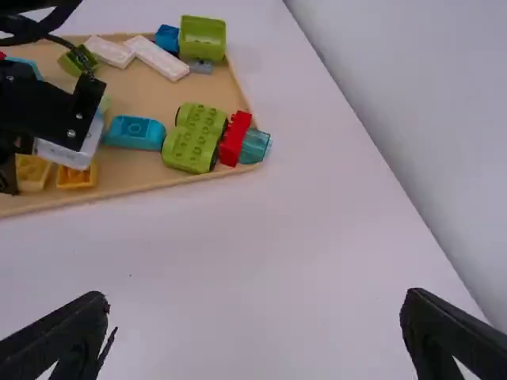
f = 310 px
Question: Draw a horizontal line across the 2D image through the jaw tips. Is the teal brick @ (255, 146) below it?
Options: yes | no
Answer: no

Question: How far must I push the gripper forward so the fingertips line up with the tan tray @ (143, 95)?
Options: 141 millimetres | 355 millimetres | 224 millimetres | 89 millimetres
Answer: 355 millimetres

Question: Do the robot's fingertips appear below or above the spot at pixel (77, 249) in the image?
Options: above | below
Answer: below

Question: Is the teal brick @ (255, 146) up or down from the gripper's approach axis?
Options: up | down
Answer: down

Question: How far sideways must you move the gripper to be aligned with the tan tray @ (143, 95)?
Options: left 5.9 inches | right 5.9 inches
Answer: left 5.9 inches

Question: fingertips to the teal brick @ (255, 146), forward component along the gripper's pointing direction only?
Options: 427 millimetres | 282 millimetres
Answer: 282 millimetres

